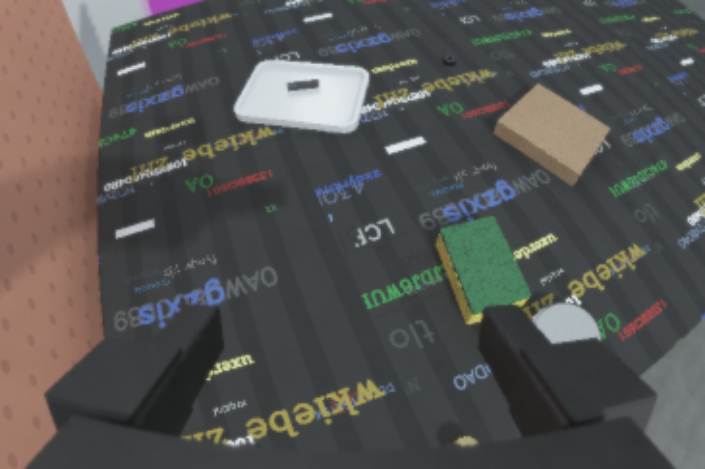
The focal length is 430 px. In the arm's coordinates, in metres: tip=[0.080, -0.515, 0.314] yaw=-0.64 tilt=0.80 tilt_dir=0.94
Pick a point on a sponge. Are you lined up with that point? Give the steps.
Sponge: at (481, 267)
Spot straight below the gripper: (353, 425)
Error right in the picture ≈ 0.133 m
Error up in the picture ≈ 0.153 m
Picture right, in the arm's axes = (cos(yaw), sin(yaw)) = (cos(-0.64), sin(-0.64)) = (0.802, -0.597)
Picture up, in the arm's axes = (-sin(yaw), cos(yaw)) = (0.597, 0.802)
Move = error right * picture right + error up * picture up = 0.133 * (0.802, -0.597) + 0.153 * (0.597, 0.802) = (0.198, 0.043) m
Target = tip + move = (0.080, -0.515) + (0.198, 0.043) = (0.278, -0.472) m
Distance to move = sqrt(0.198^2 + 0.043^2) = 0.203 m
Lined up (within 0.02 m)? 0.203 >= 0.02, so no
